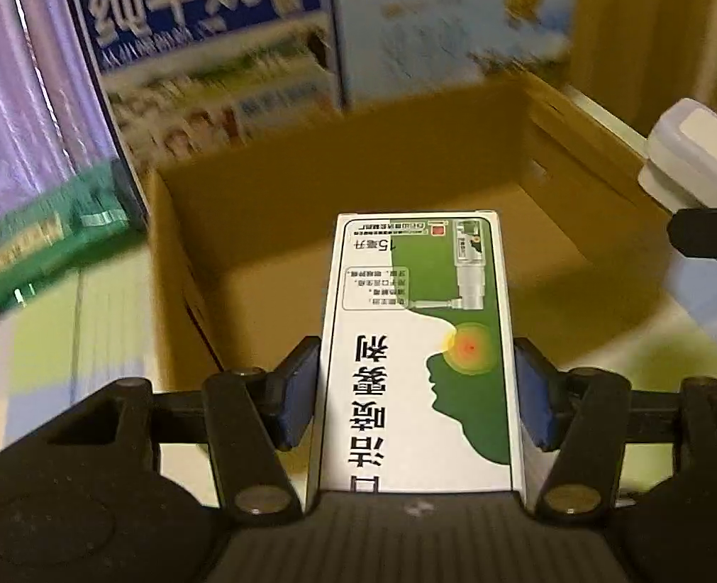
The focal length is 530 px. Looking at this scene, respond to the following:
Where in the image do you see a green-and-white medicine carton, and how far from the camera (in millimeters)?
(420,334), 139 millimeters

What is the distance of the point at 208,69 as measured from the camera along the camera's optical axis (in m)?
0.41

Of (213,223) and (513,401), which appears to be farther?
(213,223)

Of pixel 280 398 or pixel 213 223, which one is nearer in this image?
pixel 280 398

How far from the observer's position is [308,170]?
417 mm

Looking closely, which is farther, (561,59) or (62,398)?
(561,59)

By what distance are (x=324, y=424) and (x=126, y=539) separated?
2.93 inches

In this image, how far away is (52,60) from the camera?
3.568 feet

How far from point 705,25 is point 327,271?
89.6 centimetres

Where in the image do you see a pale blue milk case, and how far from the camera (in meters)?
(459, 15), 0.451 meters

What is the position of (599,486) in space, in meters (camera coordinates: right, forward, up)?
(0.032, 0.063, -0.028)

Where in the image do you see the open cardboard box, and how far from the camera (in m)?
[352, 185], 0.441 m

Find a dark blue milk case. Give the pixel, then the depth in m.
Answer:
(210, 29), 0.389 m

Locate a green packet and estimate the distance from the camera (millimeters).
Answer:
(51, 242), 457 millimeters

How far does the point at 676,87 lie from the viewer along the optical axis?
850mm

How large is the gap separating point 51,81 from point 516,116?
1219mm

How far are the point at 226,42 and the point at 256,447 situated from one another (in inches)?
16.10

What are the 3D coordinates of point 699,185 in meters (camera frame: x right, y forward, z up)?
(0.121, 0.157, 0.035)

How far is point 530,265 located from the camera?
0.44 meters

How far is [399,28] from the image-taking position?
44.5 cm

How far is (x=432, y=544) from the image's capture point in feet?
0.19

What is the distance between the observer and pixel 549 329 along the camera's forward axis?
30.7cm
